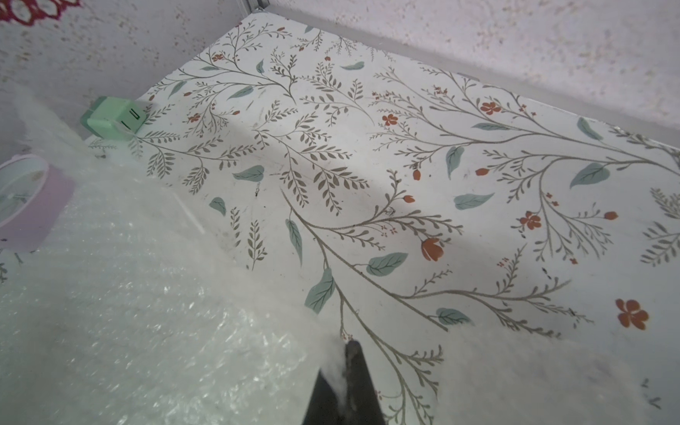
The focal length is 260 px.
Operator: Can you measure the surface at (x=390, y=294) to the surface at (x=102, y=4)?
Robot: roughly 45.6 cm
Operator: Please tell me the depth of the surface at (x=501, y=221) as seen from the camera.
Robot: I'd estimate 19.1 cm.
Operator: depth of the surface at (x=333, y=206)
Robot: Roughly 21.8 cm.
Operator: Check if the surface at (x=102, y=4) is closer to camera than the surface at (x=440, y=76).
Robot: No.
